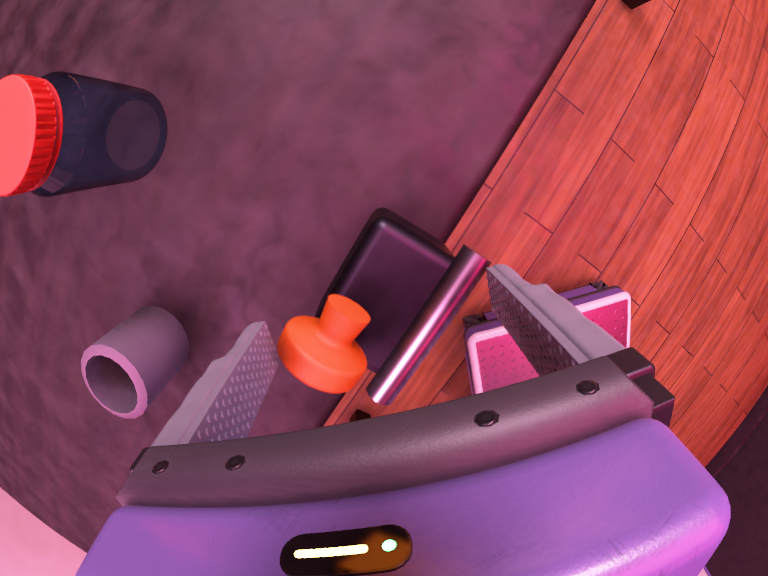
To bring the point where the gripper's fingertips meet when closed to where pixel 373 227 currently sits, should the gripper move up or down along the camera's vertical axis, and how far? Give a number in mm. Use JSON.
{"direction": "up", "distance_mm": 48}

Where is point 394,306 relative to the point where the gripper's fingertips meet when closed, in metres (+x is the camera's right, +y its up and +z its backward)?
(0.009, 0.003, -0.037)

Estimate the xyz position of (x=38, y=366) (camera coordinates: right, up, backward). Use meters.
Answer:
(-0.399, -0.091, -0.306)

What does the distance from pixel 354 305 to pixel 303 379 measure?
4.7 centimetres

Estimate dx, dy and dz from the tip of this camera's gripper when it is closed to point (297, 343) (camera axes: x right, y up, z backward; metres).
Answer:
(-0.039, -0.012, 0.008)

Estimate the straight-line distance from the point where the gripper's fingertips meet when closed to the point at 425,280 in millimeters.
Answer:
45

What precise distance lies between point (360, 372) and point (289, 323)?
4.4 centimetres

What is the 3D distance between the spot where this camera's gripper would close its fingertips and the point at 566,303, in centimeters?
9.2

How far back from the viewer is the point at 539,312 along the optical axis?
121 mm

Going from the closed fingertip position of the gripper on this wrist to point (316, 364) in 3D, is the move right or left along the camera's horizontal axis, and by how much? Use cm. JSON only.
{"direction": "left", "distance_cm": 2.9}

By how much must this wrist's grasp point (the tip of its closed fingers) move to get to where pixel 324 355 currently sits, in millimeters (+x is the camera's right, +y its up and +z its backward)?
(-26, -18, 7)

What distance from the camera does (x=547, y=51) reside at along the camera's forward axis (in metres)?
0.225

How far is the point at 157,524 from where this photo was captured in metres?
0.051

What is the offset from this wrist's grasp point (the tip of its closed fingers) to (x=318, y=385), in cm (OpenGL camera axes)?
(-2.9, -3.3, 0.8)

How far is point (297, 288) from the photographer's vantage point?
0.281 m

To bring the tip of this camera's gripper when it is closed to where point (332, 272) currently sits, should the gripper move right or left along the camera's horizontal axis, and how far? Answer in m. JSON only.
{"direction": "left", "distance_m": 0.035}

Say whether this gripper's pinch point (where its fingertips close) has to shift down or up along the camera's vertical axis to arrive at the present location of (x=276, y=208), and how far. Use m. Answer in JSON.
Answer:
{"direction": "up", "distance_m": 0.071}

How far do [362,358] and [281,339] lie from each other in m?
0.043

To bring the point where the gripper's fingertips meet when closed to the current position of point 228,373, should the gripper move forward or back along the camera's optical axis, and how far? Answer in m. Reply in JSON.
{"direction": "back", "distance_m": 0.050}

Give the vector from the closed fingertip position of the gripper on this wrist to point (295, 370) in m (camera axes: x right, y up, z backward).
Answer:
(-0.040, -0.025, 0.009)
